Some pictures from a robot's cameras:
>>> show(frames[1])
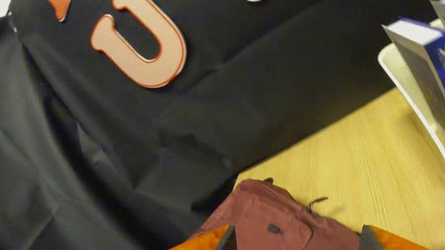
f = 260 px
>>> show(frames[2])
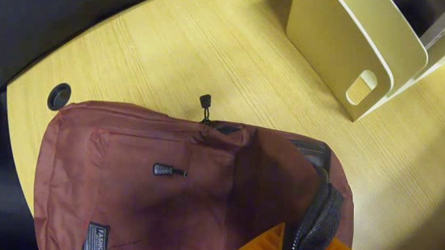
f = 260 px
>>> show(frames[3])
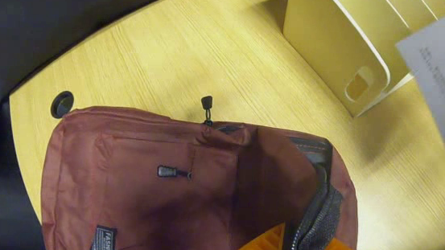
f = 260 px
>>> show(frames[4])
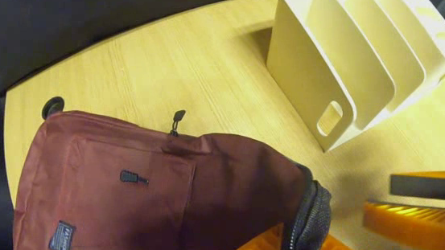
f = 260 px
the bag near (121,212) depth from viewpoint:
10.3 inches.
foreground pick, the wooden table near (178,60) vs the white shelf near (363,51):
The white shelf.
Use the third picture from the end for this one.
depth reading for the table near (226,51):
16.8 inches.
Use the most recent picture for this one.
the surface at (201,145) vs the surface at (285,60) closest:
The surface at (201,145).
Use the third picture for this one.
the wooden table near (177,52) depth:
17.5 inches.
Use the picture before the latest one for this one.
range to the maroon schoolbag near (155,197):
10.5 inches.
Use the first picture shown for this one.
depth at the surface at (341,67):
21.1 inches.
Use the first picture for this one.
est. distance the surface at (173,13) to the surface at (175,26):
1.5 inches.
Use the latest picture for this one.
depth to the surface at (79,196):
10.2 inches.
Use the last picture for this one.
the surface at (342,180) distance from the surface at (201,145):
9.2 inches.
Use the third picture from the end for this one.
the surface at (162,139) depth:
11.0 inches.
